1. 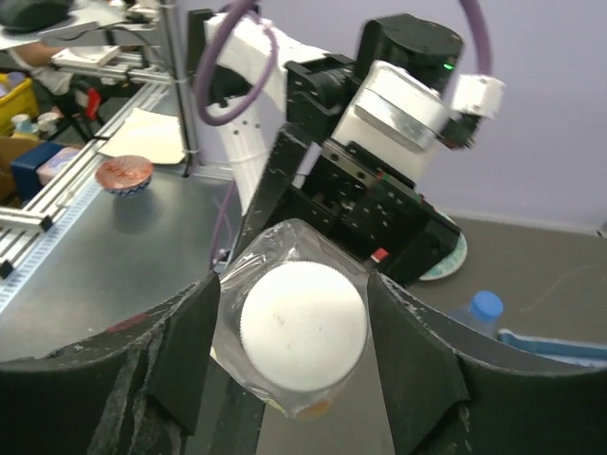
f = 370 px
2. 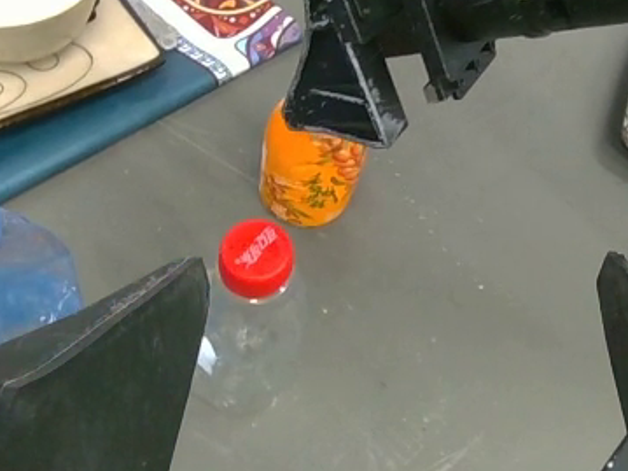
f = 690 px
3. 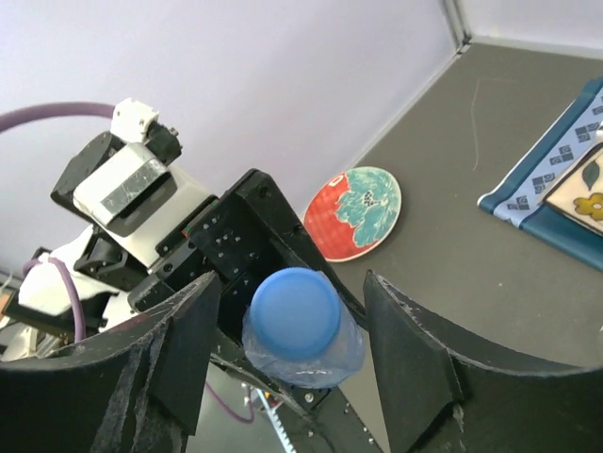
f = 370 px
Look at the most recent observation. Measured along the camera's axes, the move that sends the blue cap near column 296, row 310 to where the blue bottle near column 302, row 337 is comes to 0.2 cm to the right, 0.8 cm down and 0.2 cm back.
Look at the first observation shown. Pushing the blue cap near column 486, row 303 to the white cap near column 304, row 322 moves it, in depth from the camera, closer
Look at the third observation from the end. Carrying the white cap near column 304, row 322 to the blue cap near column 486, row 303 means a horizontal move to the right in the frame.
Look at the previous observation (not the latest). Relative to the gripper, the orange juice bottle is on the left.
